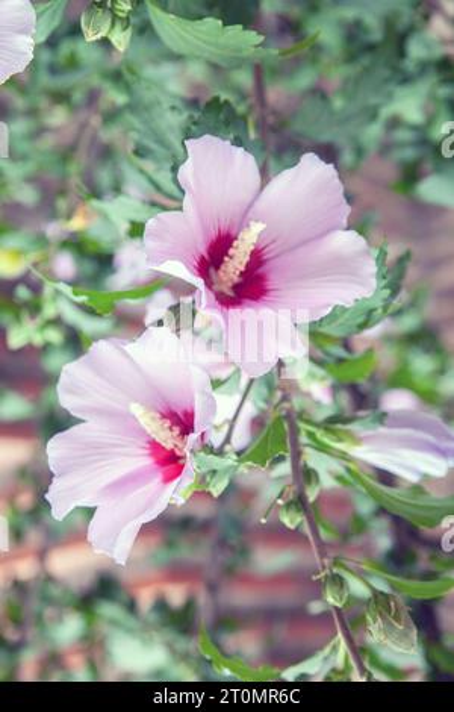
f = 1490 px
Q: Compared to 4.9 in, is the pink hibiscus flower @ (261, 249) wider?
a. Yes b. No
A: b
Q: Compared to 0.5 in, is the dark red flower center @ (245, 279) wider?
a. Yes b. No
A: a
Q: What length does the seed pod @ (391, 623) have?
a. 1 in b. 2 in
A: a
